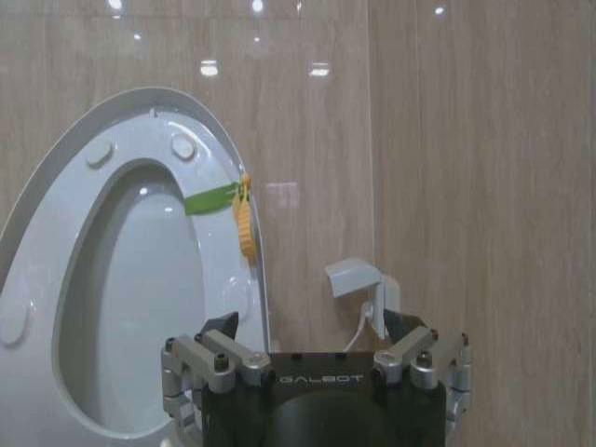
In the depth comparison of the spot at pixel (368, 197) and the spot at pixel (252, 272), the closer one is the spot at pixel (252, 272).
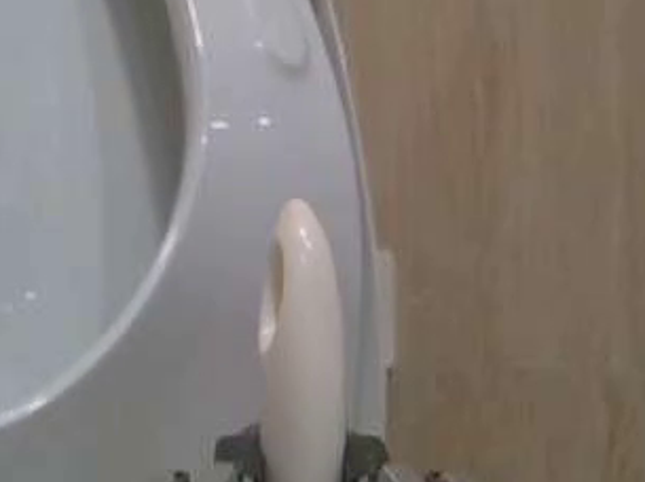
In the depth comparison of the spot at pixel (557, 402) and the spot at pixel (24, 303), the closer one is the spot at pixel (24, 303).
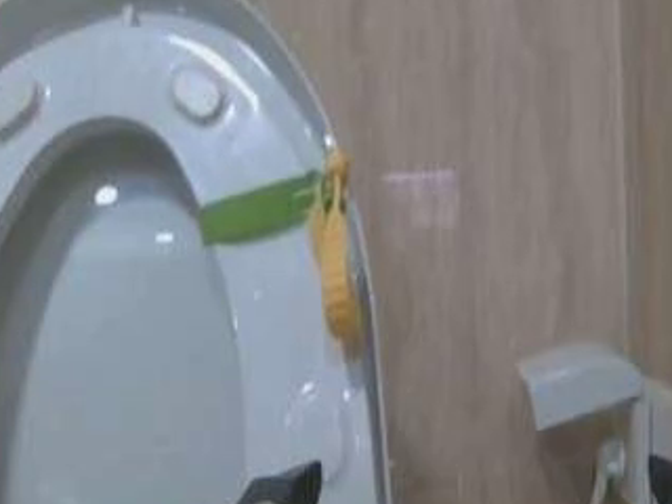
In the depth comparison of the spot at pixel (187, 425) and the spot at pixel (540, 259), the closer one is the spot at pixel (187, 425).
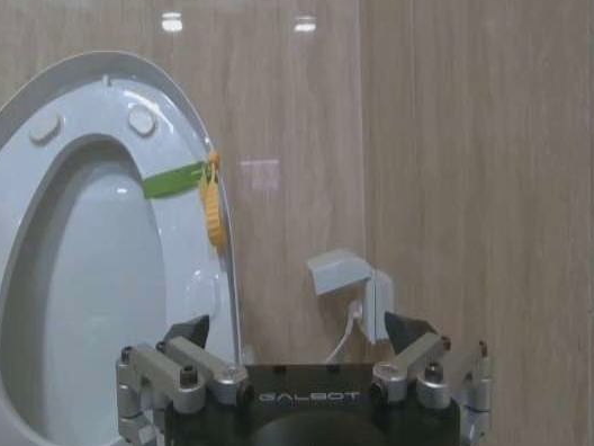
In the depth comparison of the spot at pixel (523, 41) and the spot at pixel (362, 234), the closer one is the spot at pixel (523, 41).
